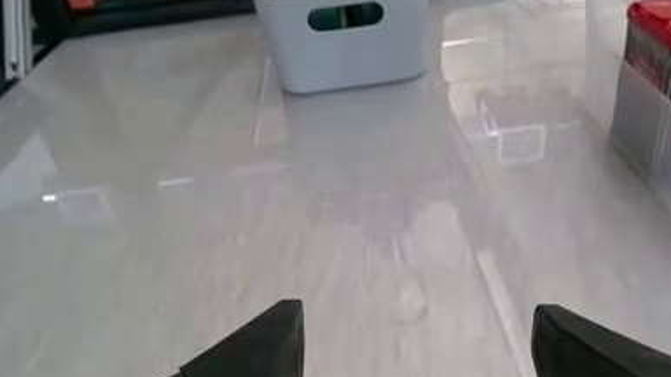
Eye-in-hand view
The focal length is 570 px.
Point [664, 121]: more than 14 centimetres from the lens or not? Yes
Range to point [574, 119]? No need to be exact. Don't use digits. Thirty-eight centimetres
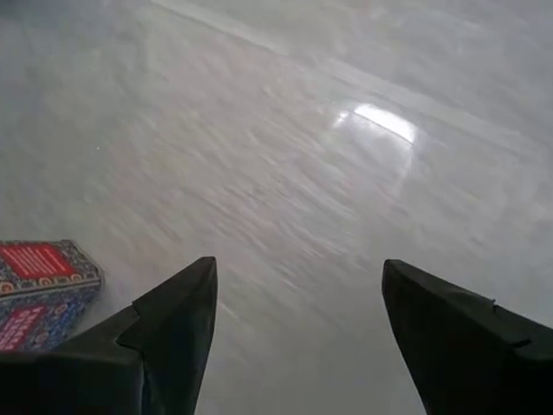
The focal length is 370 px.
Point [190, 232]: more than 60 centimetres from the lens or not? No
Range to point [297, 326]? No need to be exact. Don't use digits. Twenty-one centimetres
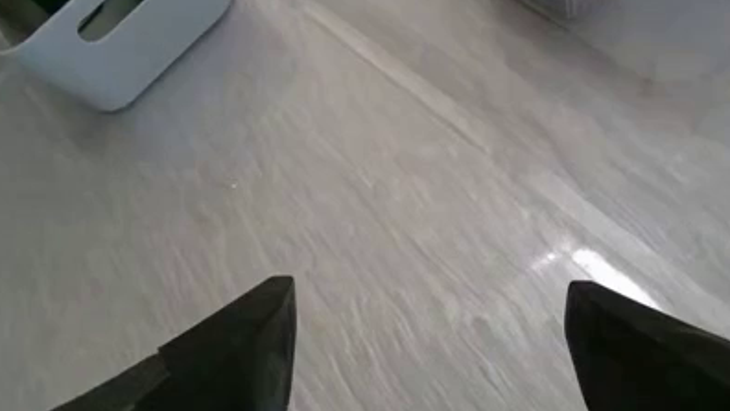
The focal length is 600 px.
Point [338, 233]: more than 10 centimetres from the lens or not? Yes
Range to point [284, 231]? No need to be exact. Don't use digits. Thirty-three centimetres
